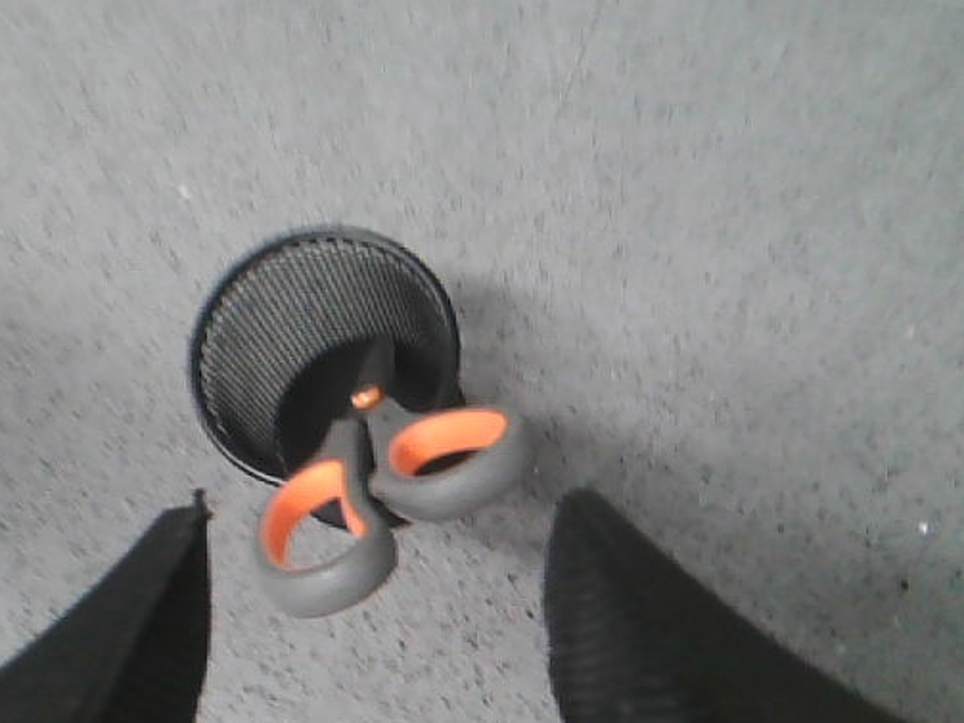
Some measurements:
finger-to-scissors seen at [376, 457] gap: 0.14 m.
